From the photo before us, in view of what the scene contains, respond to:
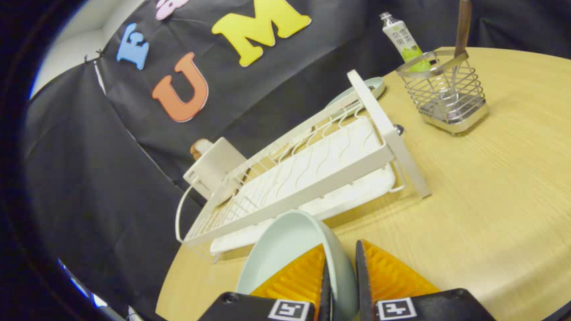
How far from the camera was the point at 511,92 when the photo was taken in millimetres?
176

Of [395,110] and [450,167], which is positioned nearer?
[450,167]

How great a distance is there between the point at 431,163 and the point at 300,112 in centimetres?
68.1

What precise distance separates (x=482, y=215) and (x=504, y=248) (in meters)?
0.05

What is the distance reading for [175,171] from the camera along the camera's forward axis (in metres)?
1.11

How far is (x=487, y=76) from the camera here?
0.831ft

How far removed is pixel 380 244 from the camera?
180 millimetres

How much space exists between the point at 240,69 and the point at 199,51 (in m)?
0.25

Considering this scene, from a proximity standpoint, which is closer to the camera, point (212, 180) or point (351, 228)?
point (351, 228)

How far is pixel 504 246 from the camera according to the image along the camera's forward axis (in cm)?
7.9

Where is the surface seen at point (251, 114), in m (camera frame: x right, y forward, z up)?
(-0.153, 0.895, 0.220)

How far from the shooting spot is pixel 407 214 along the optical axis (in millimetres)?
189

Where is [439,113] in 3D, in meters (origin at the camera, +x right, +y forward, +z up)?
(0.203, 0.227, 0.075)

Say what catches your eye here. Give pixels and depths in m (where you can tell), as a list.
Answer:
- light wooden bench (510, 192): 0.106 m
- silver wire cutlery basket (447, 96)
- white wire dish rack (304, 175)
- green label (403, 39): 0.381 m
- brown wooden handle (462, 28)
- pale green round ceramic plate (291, 245)

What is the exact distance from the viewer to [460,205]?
0.15m

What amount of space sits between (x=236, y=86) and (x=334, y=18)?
50.8 centimetres

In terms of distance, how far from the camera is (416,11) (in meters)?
0.54
